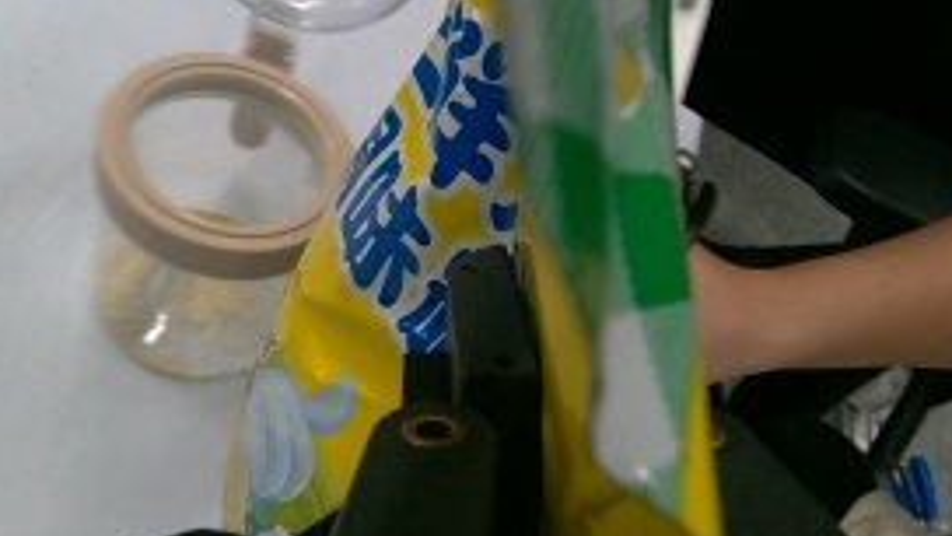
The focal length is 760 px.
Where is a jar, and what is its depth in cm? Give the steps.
Position in the image: (222, 138)
Edges: (128, 353), (257, 65)
Size in pixels = √((257 - 128)² + (353 - 65)²) = 316 px
Physical size ≈ 11.7 cm
Depth = focal length · physical size / size in pixels = 760 · 11.7 / 316 = 28.1 cm
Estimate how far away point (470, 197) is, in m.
0.125
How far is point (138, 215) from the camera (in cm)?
21.5
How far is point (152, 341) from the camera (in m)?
0.281
